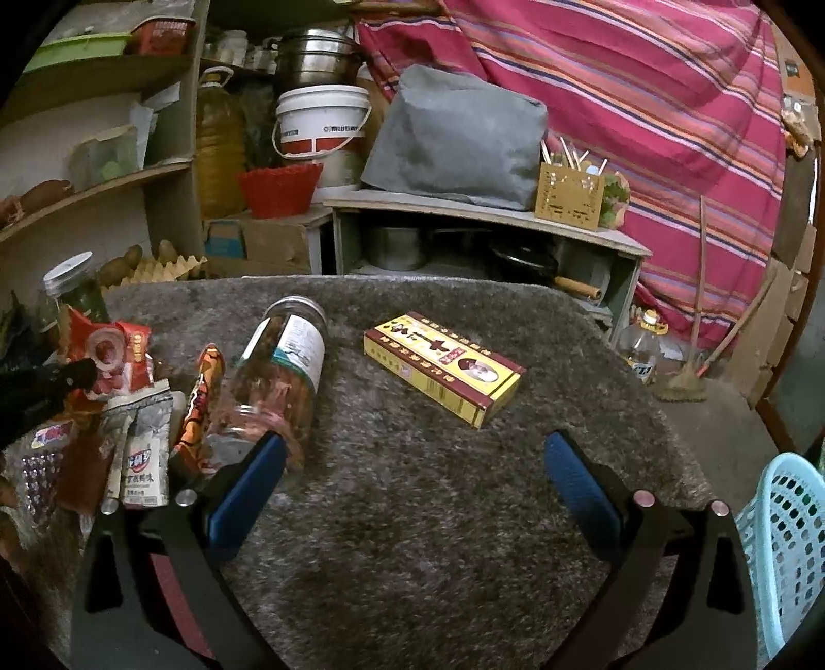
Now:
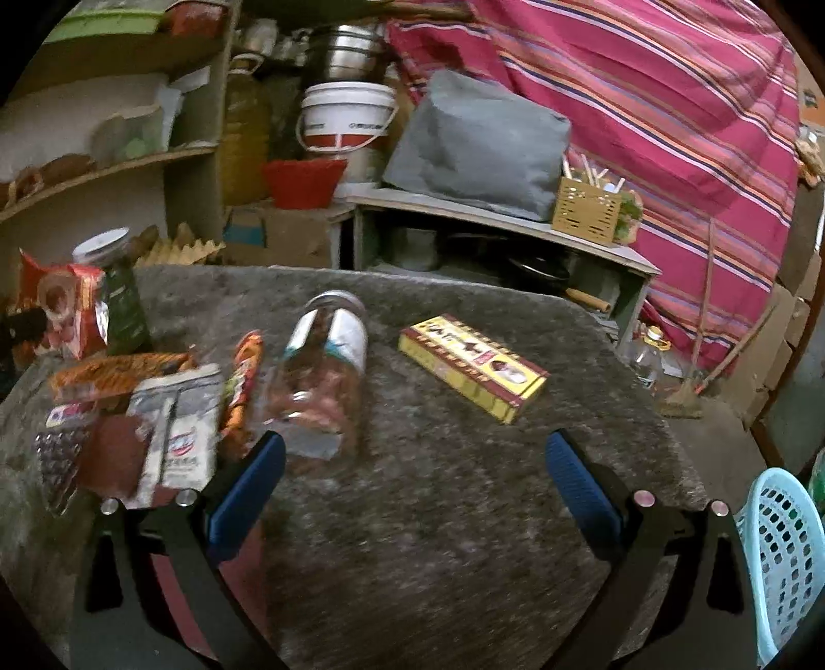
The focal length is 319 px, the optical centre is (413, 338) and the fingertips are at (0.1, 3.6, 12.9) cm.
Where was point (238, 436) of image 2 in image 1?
[192, 451]
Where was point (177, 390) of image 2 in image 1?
[137, 408]
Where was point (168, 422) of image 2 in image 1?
[127, 440]
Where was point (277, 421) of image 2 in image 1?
[221, 436]
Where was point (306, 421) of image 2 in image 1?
[247, 434]
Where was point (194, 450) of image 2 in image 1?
[149, 466]
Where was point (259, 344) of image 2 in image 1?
[215, 356]
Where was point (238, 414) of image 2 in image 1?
[191, 429]
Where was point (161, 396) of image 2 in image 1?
[123, 414]
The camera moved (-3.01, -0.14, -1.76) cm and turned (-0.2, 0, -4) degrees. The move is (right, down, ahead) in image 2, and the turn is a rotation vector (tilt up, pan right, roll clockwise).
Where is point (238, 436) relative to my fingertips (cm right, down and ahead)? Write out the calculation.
In image 1: (192, 451)
Lens distortion: too large to triangulate
Depth by eye ≈ 16.3 cm
Right of the camera ≈ -10.5 cm
Down from the camera ≈ 5.9 cm
From the fingertips = (right, down, depth) - fingertips = (-10.5, 5.9, 16.3) - (0.1, 3.6, 12.9) = (-10.6, 2.3, 3.4) cm
If I closed now, would that point be between the fingertips? no
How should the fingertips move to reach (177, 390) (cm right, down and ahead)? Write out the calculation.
In image 1: (137, 408)
Lens distortion: too large to triangulate
Depth by eye ≈ 16.1 cm
Right of the camera ≈ -15.2 cm
Down from the camera ≈ 3.4 cm
From the fingertips = (right, down, depth) - fingertips = (-15.2, 3.4, 16.1) - (0.1, 3.6, 12.9) = (-15.3, -0.2, 3.2) cm
If I closed now, would that point be between the fingertips? no
